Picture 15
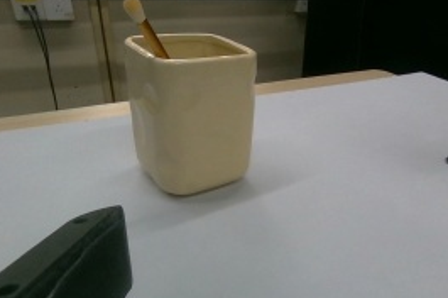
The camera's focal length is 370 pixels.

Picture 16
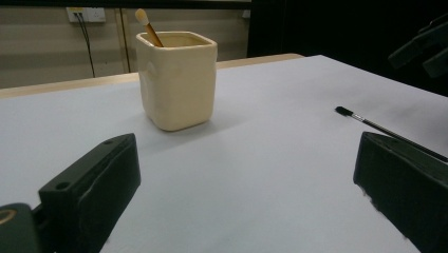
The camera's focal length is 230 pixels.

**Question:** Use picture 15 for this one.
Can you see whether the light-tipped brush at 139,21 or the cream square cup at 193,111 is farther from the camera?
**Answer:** The cream square cup.

